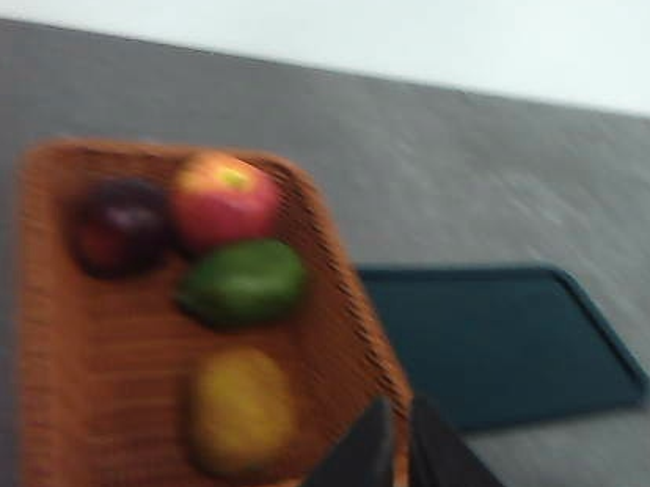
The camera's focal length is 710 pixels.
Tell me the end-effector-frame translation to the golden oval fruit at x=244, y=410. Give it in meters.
0.082 meters left, then 0.138 meters down, then 0.211 meters forward

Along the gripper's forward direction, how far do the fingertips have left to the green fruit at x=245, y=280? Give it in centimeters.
30.1 centimeters

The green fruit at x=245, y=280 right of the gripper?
no

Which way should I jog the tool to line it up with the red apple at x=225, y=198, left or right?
left

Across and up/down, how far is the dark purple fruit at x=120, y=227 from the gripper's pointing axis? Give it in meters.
0.173 meters left, then 0.071 meters down

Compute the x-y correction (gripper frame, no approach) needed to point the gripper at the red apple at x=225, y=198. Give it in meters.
0.116 meters left, then 0.063 meters down

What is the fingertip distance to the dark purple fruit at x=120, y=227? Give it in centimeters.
36.1 centimeters

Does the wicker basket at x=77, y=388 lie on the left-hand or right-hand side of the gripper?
left

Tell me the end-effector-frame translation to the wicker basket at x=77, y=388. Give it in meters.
0.176 meters left, then 0.137 meters down, then 0.231 meters forward

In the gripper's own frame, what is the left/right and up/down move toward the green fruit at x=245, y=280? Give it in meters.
0.097 meters left, then 0.103 meters down

